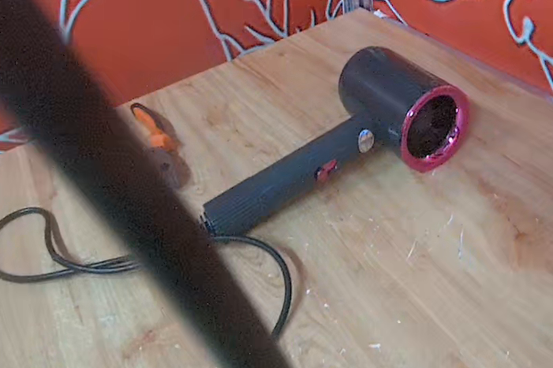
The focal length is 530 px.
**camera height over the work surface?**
The camera is at 0.305 m.

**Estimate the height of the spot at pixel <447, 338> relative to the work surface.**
It's 0.000 m up.

